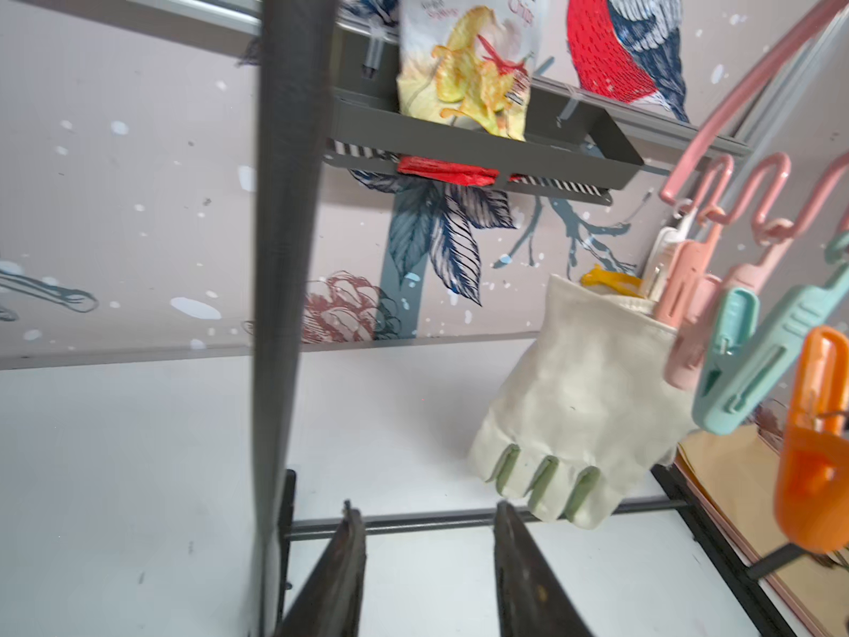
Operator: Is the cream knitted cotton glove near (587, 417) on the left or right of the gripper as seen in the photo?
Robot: Right.
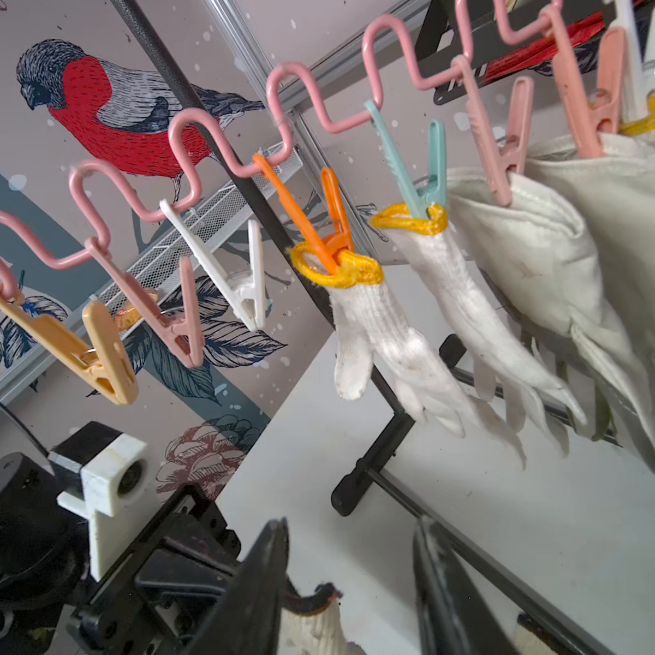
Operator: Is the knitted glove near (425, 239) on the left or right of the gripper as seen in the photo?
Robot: Right.
